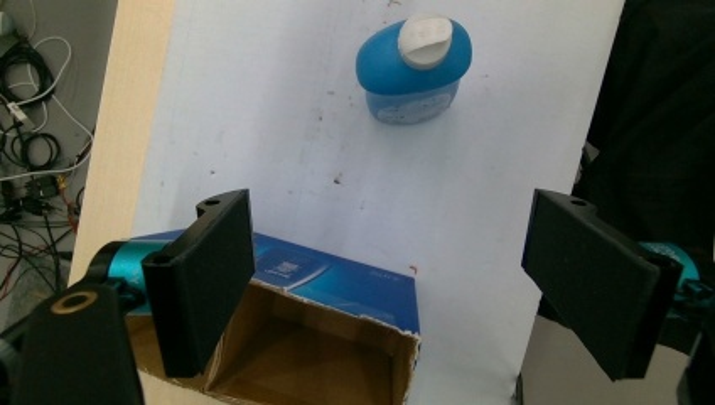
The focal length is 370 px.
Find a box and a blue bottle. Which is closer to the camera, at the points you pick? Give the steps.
Box: at (319, 345), depth ≈ 40.9 cm
Blue bottle: at (413, 63), depth ≈ 23.6 cm
Compare the depths: 23.6 < 40.9
Closer to the camera: blue bottle
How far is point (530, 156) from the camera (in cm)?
40.8
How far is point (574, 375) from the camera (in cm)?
78.9
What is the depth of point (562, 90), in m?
0.400
